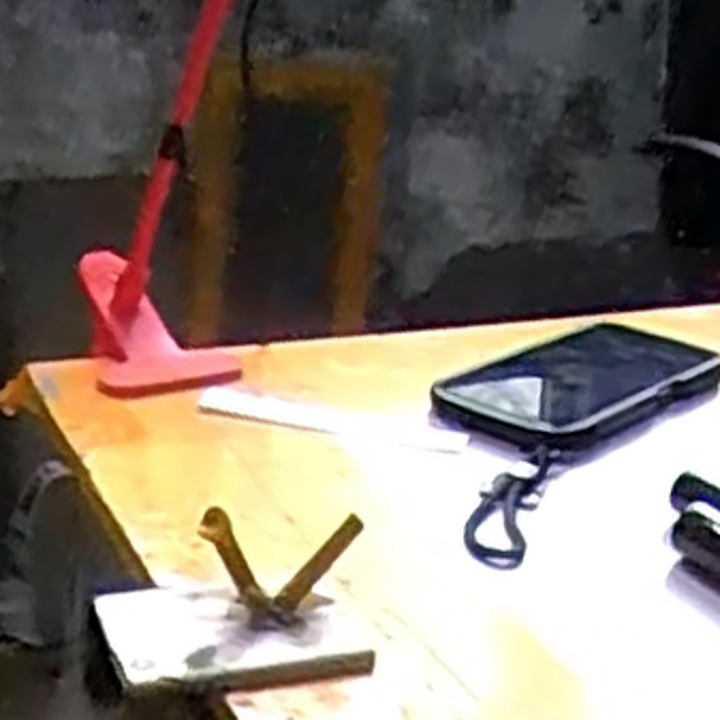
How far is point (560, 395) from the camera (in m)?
0.64
